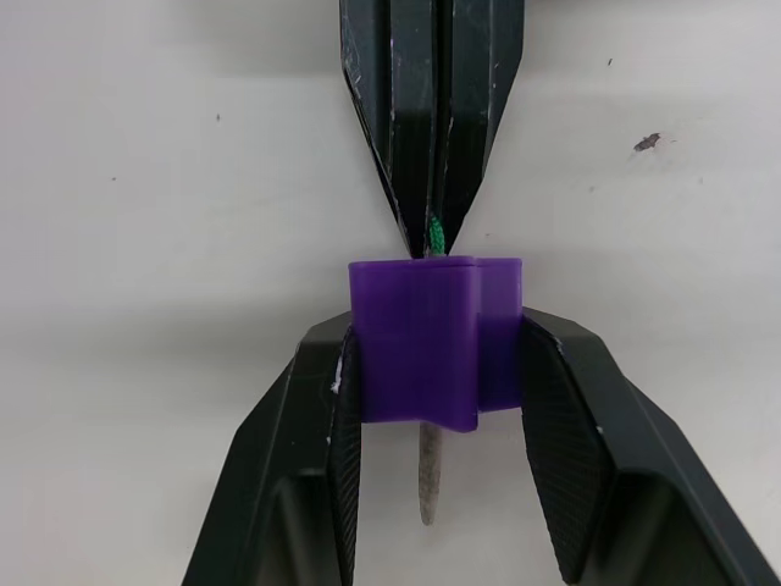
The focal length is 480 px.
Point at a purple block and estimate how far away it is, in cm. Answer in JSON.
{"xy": [435, 320], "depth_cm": 8.2}
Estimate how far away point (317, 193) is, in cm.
10.4
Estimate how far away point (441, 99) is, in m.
0.084
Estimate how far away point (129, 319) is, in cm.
10.2
